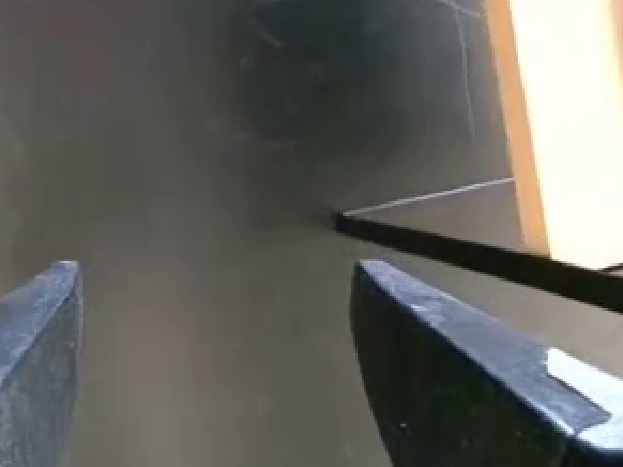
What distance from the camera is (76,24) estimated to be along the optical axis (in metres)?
0.312

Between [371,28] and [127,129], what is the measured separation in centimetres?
13.9

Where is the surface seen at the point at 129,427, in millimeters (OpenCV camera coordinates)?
(-89, 94, 335)

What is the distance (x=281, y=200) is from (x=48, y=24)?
14.3cm

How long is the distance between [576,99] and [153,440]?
238 mm

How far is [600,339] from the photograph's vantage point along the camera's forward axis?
0.435 m

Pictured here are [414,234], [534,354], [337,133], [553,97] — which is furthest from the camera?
[337,133]

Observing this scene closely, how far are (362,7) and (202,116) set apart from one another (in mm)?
104

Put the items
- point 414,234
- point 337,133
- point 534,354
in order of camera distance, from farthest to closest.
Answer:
1. point 337,133
2. point 414,234
3. point 534,354

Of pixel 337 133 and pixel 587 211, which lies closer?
pixel 587 211

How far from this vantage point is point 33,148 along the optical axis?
308 mm

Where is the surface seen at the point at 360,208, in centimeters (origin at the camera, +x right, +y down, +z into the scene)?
(2.4, -1.3, 37.4)

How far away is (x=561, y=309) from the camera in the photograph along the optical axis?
424mm

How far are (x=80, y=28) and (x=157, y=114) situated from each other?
0.180ft

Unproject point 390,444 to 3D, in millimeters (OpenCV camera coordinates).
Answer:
(10, 28, 100)

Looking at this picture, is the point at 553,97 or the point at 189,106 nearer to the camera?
the point at 553,97

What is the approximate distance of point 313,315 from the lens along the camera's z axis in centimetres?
36.8

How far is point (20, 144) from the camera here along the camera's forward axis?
0.306 metres

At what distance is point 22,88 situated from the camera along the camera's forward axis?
0.999ft

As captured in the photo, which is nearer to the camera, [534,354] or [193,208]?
[534,354]

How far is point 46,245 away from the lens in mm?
314

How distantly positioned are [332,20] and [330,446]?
0.219 metres

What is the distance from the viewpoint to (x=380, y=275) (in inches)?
4.09
